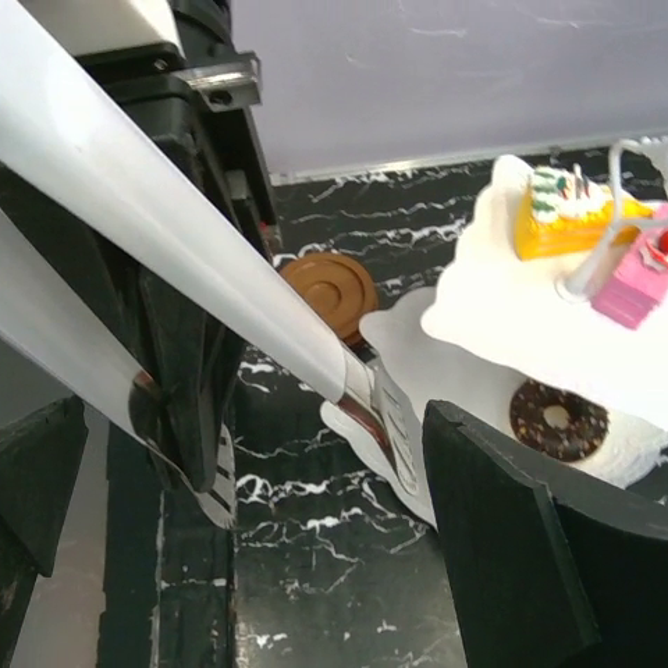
in the frame, does the white tiered stand at 498,327 sit left or right of the pink cake at 646,272? Answer: left
Is the robot hand farther left than the yellow cake at 564,215? Answer: Yes
In the camera image, is the white tiered stand at 498,327 up or down from the yellow cake at 564,215? Answer: down
